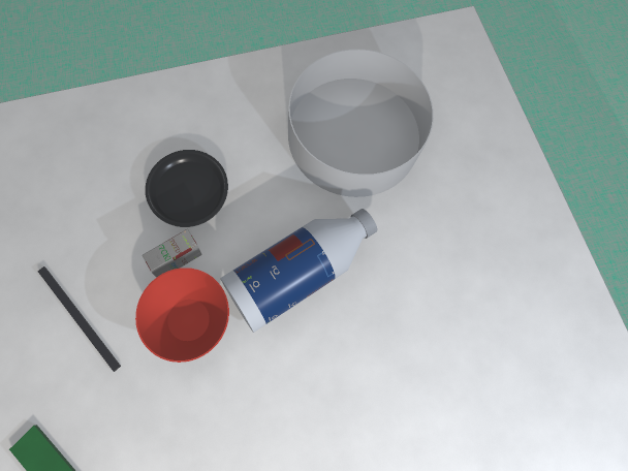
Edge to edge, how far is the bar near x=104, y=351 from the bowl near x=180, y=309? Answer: 49 mm
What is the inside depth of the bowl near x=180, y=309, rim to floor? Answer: 40 mm
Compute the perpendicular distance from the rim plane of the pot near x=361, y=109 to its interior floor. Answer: 58 mm
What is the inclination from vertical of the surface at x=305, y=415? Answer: 90°
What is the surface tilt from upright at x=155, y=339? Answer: 30°
